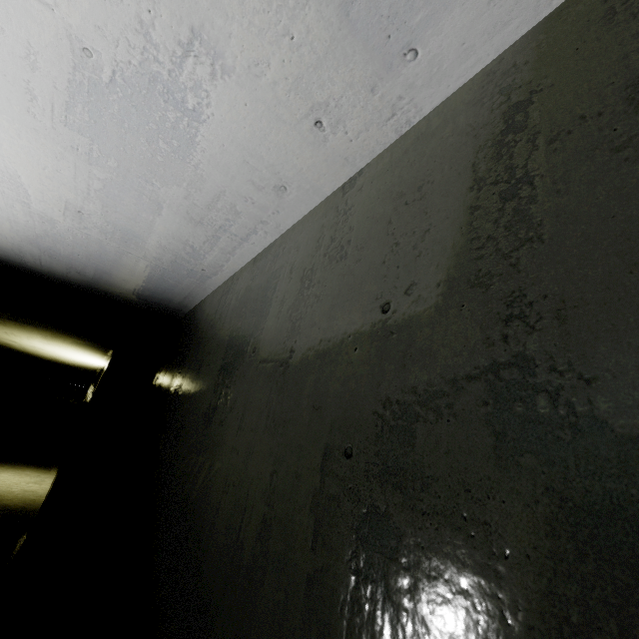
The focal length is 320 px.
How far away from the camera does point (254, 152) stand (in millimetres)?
1758

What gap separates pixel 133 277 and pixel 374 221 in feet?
10.5

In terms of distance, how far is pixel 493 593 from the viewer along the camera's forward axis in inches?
22.9

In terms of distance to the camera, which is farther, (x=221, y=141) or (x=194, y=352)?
(x=194, y=352)

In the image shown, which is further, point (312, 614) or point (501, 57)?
point (501, 57)

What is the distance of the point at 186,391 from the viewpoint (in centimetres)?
278

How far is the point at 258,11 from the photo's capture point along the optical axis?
3.88 ft

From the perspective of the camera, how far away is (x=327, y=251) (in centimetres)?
164

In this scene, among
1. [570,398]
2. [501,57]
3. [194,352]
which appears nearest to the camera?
[570,398]

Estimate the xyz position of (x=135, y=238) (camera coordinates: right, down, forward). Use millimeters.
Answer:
(-1623, -717, 2814)

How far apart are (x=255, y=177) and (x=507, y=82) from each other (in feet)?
4.36

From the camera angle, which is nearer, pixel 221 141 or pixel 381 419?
pixel 381 419

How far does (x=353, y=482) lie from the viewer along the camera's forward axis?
0.93 metres

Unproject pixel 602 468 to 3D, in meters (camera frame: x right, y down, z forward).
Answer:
(0.47, 0.25, 0.53)

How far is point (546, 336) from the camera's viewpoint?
674 mm

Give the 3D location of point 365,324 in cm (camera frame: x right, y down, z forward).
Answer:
(17, 2, 117)

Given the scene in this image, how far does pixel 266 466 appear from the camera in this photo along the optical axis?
134 centimetres

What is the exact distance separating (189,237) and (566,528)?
2.78 meters

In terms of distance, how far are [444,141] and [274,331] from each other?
3.91ft

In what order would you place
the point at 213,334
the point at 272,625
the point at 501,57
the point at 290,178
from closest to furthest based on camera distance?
the point at 272,625
the point at 501,57
the point at 290,178
the point at 213,334

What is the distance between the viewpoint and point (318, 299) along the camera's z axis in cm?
153

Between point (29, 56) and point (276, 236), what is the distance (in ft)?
4.94

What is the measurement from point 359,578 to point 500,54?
1725mm
